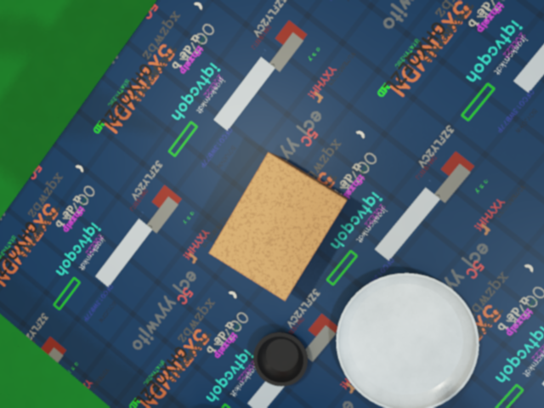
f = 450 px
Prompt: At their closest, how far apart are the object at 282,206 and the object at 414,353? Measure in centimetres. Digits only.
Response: 5.3

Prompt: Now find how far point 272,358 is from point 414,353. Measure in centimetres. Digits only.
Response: 14.1

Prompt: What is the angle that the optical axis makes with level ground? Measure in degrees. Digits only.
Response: 79

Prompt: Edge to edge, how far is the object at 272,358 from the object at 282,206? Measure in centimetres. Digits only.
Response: 4.1

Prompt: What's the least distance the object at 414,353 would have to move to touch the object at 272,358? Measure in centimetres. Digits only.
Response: 3.0

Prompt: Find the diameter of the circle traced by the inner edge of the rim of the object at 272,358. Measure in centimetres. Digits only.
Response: 4.6

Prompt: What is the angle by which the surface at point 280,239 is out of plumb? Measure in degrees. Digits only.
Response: 90

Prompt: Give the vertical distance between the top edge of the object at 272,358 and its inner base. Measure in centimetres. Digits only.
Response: 1.1

